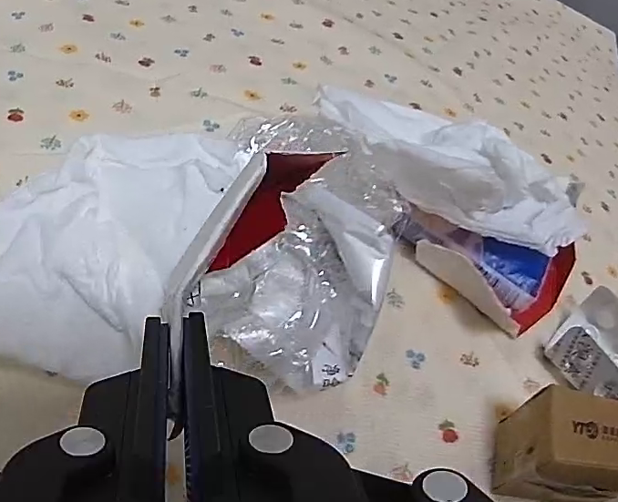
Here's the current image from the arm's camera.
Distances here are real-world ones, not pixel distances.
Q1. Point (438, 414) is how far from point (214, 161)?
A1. 10.9 cm.

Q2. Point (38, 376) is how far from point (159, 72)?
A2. 15.7 cm.

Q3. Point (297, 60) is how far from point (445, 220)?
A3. 13.2 cm.

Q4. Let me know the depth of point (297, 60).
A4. 28.5 cm.

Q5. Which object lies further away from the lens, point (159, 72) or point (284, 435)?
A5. Point (159, 72).

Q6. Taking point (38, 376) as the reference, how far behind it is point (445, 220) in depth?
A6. 6.6 cm.

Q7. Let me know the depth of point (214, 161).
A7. 16.9 cm.

